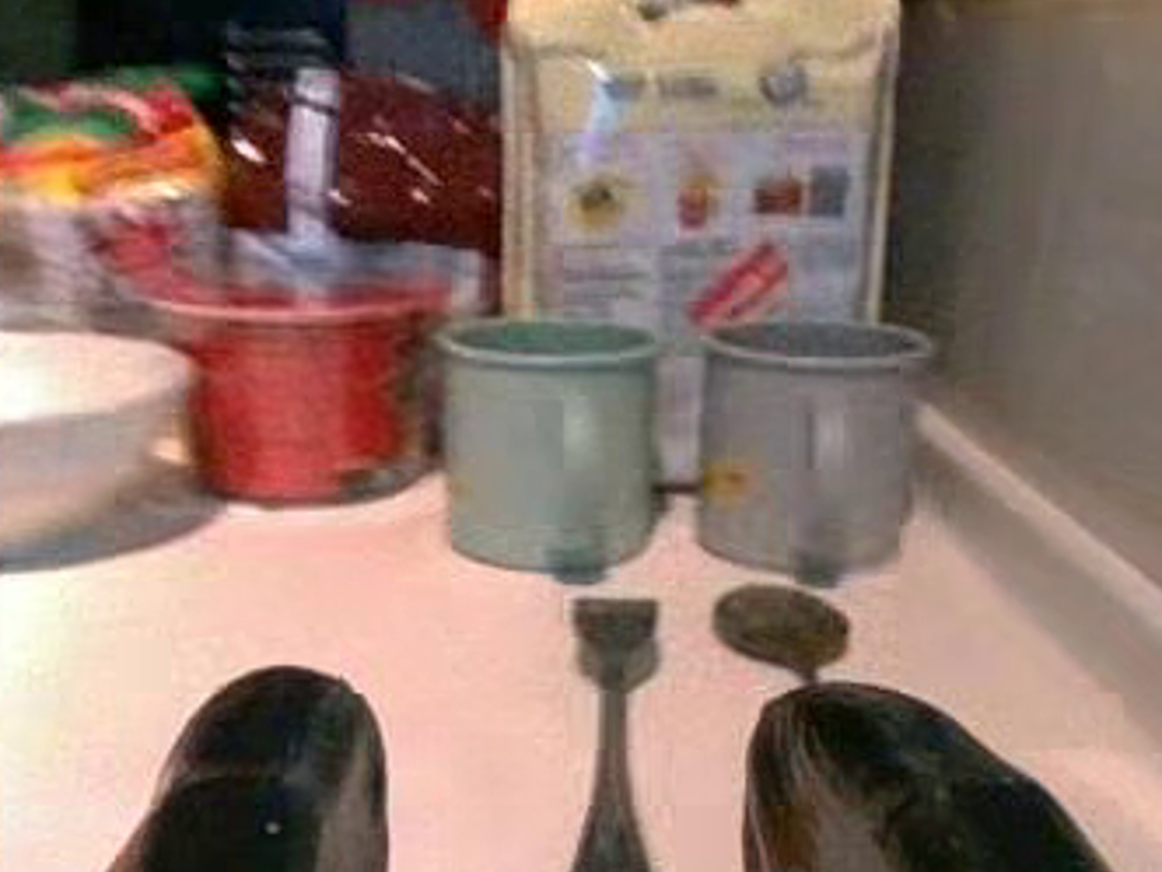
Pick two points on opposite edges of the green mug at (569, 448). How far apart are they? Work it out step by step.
True size ~ 7.4 cm
Opposite edges: (446, 448), (652, 448)
Size in the image = 652 - 446 = 206 px
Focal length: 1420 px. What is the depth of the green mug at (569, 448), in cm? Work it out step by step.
Distance from the camera = focal length * true size / size in the image = 1420 * 7.4 / 206 = 51.0 cm
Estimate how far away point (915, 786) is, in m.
0.08
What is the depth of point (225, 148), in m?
0.67
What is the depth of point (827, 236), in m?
0.55
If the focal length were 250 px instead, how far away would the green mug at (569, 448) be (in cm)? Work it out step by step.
Distance from the camera = focal length * true size / size in the image = 250 * 7.4 / 206 = 9.0 cm
